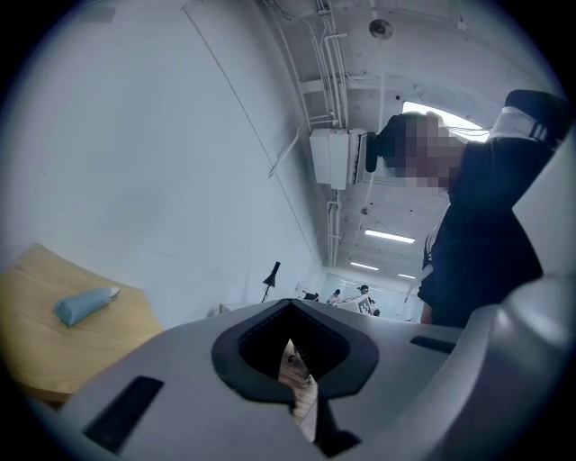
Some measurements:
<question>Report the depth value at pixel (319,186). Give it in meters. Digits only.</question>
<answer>2.957</answer>
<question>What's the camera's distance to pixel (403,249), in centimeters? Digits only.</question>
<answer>415.8</answer>
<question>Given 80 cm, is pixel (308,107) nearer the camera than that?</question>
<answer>no</answer>
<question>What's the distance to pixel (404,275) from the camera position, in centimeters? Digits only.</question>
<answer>503.8</answer>
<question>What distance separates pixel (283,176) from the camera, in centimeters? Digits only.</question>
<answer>161.0</answer>
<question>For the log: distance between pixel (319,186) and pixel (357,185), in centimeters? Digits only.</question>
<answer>88.6</answer>
